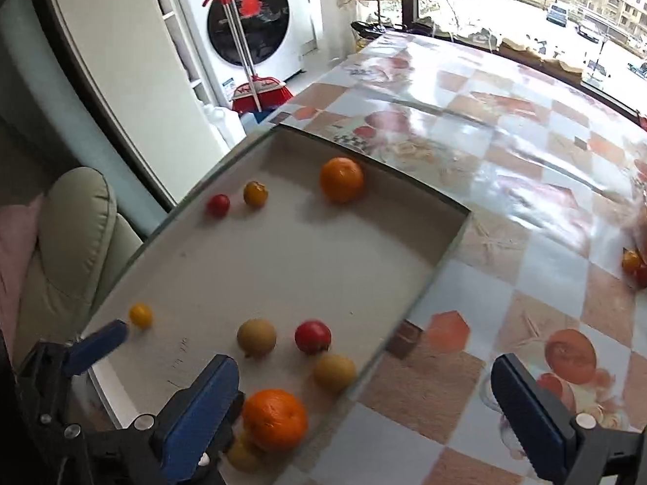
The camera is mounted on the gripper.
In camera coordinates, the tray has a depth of 0.224 metres.
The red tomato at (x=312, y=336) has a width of 0.024 metres.
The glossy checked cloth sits 0.157 metres from the camera.
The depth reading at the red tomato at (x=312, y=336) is 0.185 metres.
